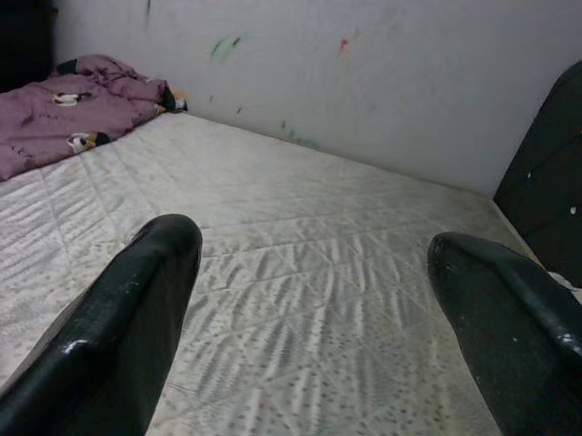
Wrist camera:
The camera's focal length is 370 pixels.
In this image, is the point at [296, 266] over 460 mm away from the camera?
yes

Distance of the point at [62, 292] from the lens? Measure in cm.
~57.2 cm

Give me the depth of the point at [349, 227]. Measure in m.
~0.957 m

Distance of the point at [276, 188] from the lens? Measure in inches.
~41.7 in

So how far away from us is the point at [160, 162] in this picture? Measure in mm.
~1048 mm

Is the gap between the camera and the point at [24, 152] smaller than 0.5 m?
no

